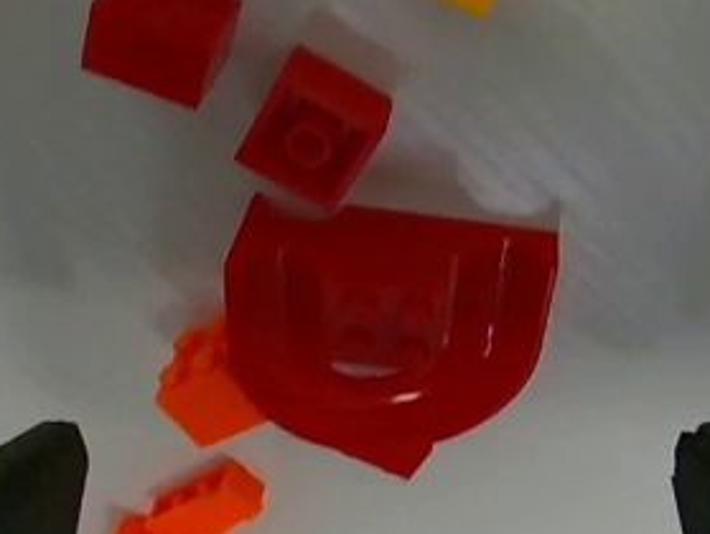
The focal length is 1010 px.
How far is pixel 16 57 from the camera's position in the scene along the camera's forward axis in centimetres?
14.9

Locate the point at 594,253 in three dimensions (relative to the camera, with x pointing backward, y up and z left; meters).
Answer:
(-0.153, 0.002, -0.037)

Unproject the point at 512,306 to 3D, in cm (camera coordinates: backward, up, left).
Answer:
(-15.4, -0.6, -2.4)

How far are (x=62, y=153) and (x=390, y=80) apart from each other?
5.4cm

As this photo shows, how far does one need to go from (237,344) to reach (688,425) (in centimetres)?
7.9

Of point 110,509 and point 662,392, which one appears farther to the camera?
point 110,509

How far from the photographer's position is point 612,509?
0.613 feet

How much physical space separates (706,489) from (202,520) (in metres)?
0.104

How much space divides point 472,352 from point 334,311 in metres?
0.024

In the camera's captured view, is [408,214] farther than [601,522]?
No

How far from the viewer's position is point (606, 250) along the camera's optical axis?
152 millimetres

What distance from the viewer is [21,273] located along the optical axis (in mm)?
175

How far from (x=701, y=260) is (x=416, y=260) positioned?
1.72 inches

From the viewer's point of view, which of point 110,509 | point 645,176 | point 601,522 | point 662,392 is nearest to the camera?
point 645,176

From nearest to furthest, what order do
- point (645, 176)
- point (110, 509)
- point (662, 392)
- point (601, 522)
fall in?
point (645, 176)
point (662, 392)
point (601, 522)
point (110, 509)

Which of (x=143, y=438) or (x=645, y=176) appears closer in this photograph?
(x=645, y=176)

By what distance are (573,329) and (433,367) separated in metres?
0.025

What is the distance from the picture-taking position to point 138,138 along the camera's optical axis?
15.4 cm

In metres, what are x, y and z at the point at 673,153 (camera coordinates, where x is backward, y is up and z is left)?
(-0.141, 0.016, -0.045)

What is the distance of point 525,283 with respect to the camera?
0.500 ft

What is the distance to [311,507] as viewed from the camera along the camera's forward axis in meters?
0.200

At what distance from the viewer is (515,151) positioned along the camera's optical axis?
0.475 ft

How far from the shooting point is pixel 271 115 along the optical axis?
0.446 feet
